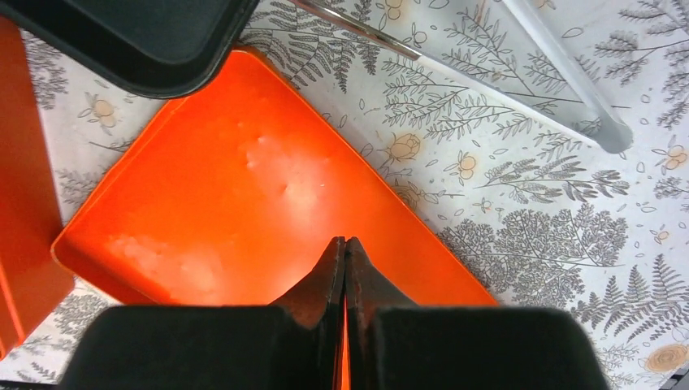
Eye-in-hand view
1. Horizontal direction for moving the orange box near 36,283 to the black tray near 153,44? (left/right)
Right
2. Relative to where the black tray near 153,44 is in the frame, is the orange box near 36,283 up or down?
Down
